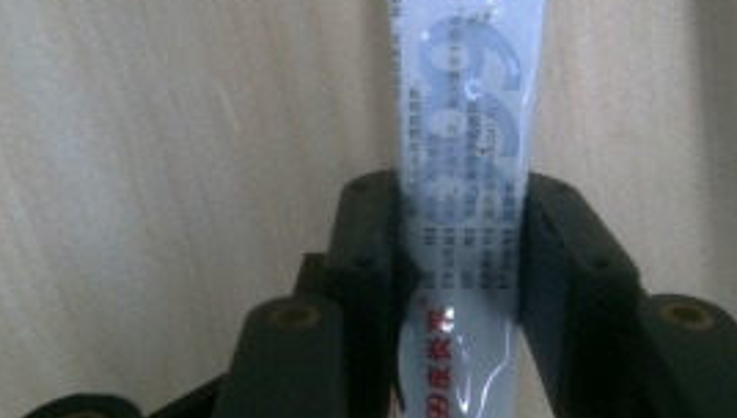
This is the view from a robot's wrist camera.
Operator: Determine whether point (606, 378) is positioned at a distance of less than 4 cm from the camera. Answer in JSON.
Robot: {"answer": false}
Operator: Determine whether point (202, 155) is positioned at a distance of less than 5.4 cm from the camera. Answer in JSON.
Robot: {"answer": false}
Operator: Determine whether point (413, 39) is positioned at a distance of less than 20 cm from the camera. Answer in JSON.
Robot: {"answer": true}
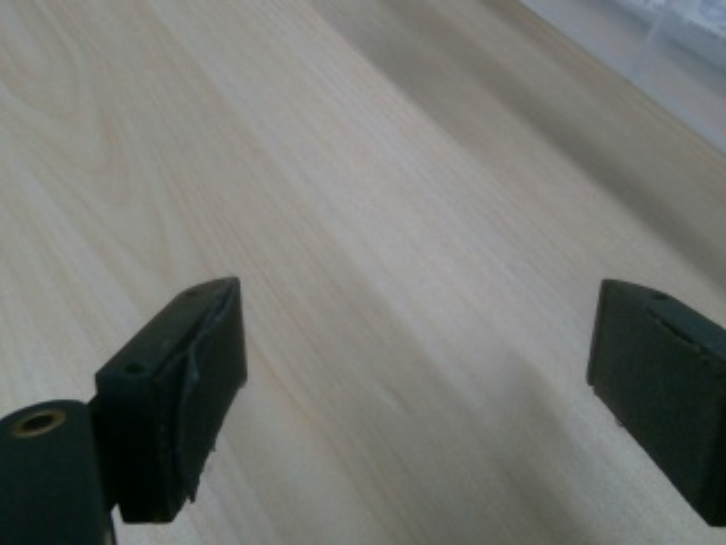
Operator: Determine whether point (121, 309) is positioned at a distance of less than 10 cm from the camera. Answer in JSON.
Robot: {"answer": false}
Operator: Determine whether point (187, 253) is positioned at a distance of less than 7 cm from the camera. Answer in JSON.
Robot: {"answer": false}
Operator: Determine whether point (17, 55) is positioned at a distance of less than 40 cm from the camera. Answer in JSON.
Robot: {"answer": true}
